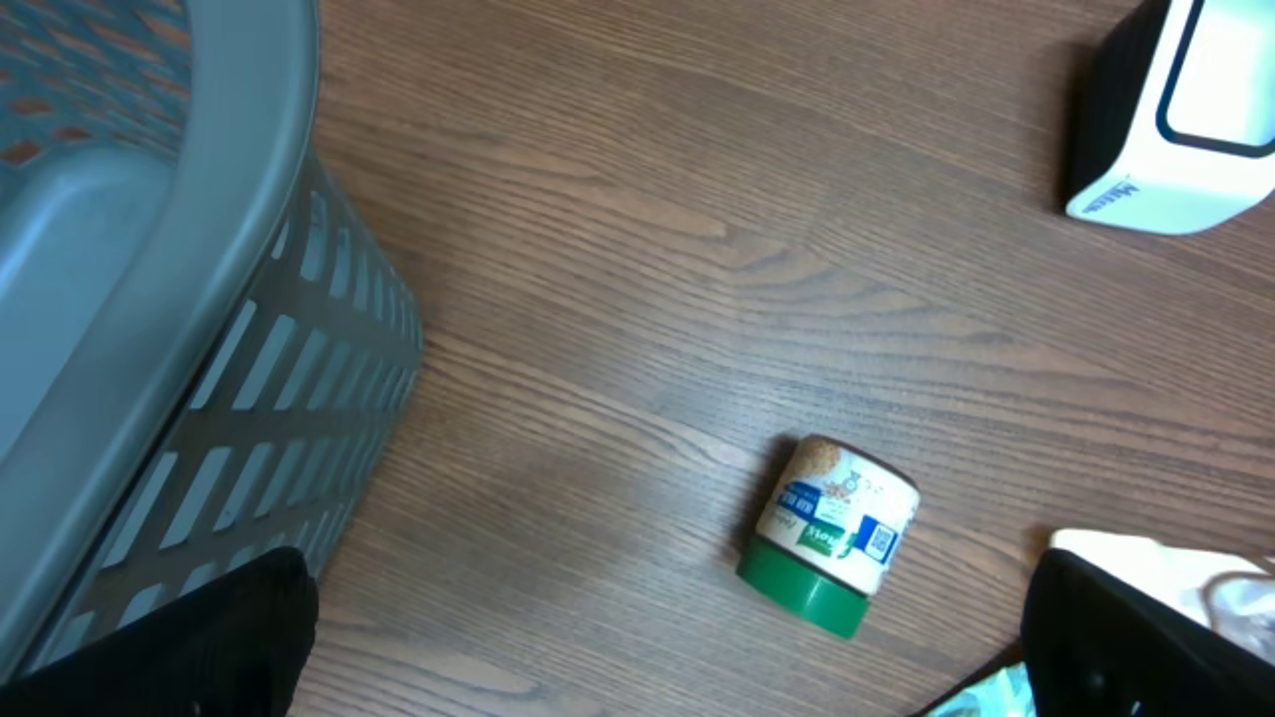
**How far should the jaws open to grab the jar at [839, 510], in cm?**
6.3 cm.

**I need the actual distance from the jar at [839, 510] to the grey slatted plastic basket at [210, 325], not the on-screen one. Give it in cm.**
27.6 cm.

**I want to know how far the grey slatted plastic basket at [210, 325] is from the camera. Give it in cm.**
9.9 cm.

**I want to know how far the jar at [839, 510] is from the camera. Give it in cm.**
30.9 cm.

